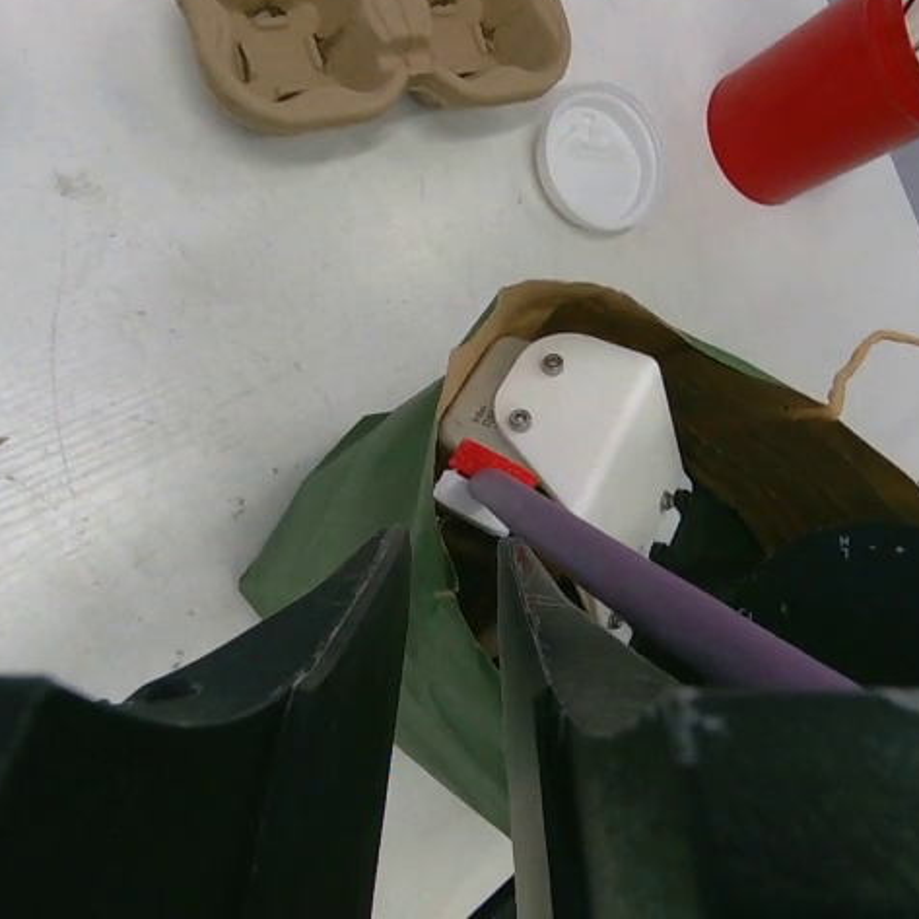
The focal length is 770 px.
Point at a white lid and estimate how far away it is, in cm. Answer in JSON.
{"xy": [599, 150], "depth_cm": 50.2}
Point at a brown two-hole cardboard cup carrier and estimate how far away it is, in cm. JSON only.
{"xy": [296, 59], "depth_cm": 40.7}
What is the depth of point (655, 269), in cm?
53.0
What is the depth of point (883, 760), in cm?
3.2
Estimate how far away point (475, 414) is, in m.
0.189
